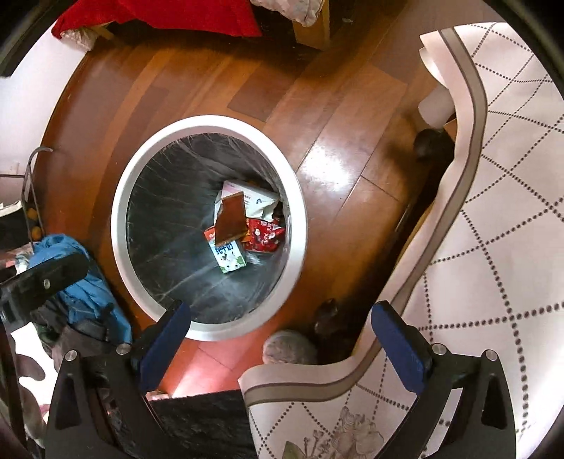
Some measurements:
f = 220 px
[request] How wide is the brown wrapper at (231, 220) from the gripper's point of view?
[1] 8 centimeters [2] 5 centimeters
[reply] 2
[request] How much does the brown wrapper at (231, 220) measure along its longest side?
[1] 11 centimeters [2] 8 centimeters [3] 5 centimeters [4] 4 centimeters
[reply] 2
[request] Estimate depth: the red wrapper at (264, 234).
[1] 35 centimeters [2] 11 centimeters [3] 6 centimeters [4] 20 centimeters
[reply] 1
[request] Can you tell how far the brown wrapper at (231, 220) is from the camera?
[1] 9 centimeters [2] 17 centimeters [3] 34 centimeters
[reply] 3
